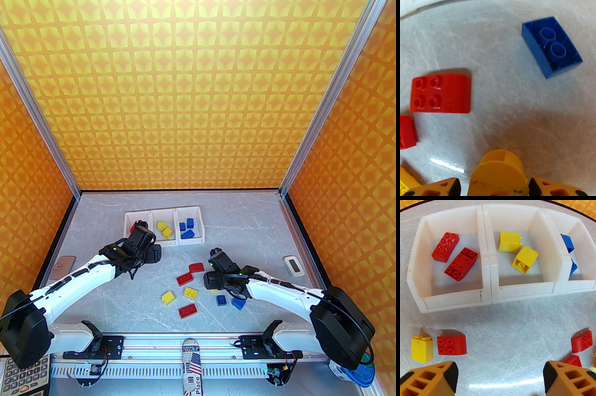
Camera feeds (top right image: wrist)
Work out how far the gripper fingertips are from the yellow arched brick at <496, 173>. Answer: roughly 1.4 cm
